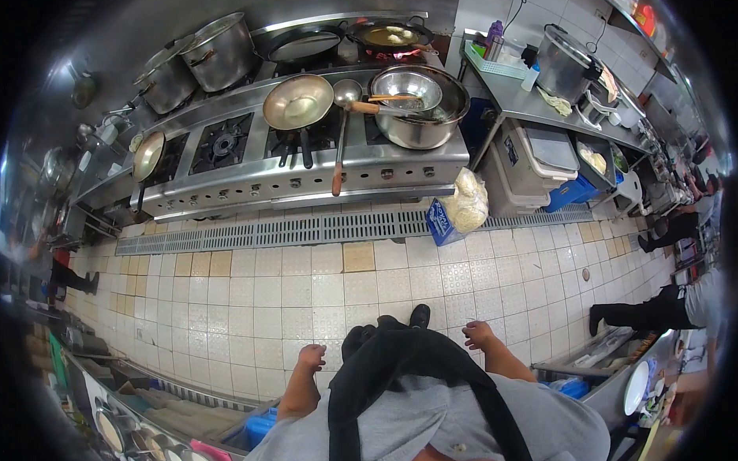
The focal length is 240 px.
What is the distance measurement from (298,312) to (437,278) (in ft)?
2.870

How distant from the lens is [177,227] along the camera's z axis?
5.203ft

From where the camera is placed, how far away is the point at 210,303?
1373 millimetres

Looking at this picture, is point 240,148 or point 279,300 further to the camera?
point 279,300

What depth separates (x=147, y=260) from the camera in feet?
4.717

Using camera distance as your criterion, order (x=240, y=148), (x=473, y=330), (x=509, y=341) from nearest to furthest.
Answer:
(x=473, y=330) → (x=240, y=148) → (x=509, y=341)

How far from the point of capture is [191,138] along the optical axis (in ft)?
2.977

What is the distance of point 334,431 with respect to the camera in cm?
18.4

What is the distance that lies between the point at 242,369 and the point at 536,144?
220.1 cm

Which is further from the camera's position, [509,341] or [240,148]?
[509,341]

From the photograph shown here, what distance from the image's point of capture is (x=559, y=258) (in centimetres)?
144.0

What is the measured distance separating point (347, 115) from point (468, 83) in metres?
1.058

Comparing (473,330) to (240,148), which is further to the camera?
(240,148)

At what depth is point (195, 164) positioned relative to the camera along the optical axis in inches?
33.37

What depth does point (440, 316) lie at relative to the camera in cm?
133.3

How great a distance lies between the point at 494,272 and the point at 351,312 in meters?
0.948

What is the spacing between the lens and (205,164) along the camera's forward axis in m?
0.839

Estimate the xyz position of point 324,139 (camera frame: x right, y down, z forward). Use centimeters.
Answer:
(-16.7, -34.3, 86.2)

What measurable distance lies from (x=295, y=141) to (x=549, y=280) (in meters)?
1.812

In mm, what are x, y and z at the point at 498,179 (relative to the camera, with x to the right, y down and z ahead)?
(889, -351, 1478)

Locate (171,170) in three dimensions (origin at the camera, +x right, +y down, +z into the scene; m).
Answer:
(-0.932, -0.286, 0.839)

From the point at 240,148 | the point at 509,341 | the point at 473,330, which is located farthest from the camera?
the point at 509,341

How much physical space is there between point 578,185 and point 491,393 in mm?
1609
